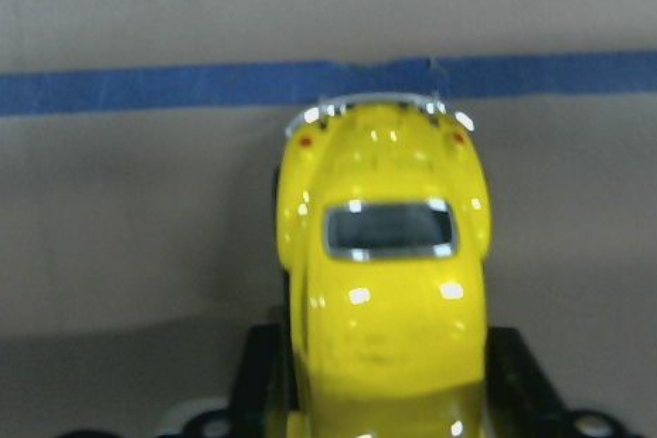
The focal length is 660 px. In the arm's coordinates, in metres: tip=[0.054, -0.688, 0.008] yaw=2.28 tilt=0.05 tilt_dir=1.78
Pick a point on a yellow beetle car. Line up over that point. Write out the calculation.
Yellow beetle car: pixel (381, 190)
Where the gripper would land: (381, 365)
Offset right in the image ≈ -0.003 m
Offset up in the image ≈ 0.049 m
Image right, in the arm's axes = (cos(yaw), sin(yaw)) = (cos(2.28), sin(2.28)) = (-0.651, 0.759)
Image up, in the arm's axes = (-sin(yaw), cos(yaw)) = (-0.759, -0.651)
Move = offset right · image right + offset up · image up = -0.003 · (-0.651, 0.759) + 0.049 · (-0.759, -0.651) = (-0.035, -0.034) m
Target = tip + move = (0.054, -0.688) + (-0.035, -0.034) = (0.019, -0.722) m
Length of the move = √((-0.035)² + (-0.034)²) = 0.049 m
Lined up to begin with (within 0.02 m)? 0.049 ≥ 0.02, so no
